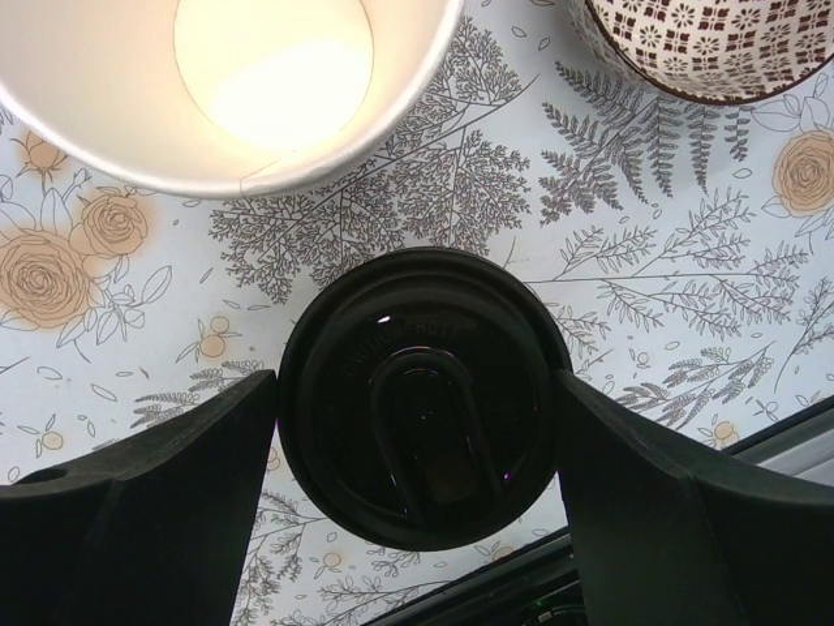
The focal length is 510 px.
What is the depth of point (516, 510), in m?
0.148
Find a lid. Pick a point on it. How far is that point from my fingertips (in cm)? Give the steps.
Where the fingertips would meet: at (412, 384), depth ~ 14.9 cm
Lid: at (415, 411), depth ~ 13.8 cm
Forward = object depth - fingertip depth = 13.8 - 14.9 = -1.1 cm
Right of the fingertips ~ 0.1 cm
Down from the fingertips ~ 0.6 cm
Total distance = sqrt(forward**2 + right**2 + down**2) = sqrt((-1.1)**2 + 0.1**2 + 0.6**2) = 1.3 cm
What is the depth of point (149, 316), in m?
0.231
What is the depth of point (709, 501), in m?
0.067
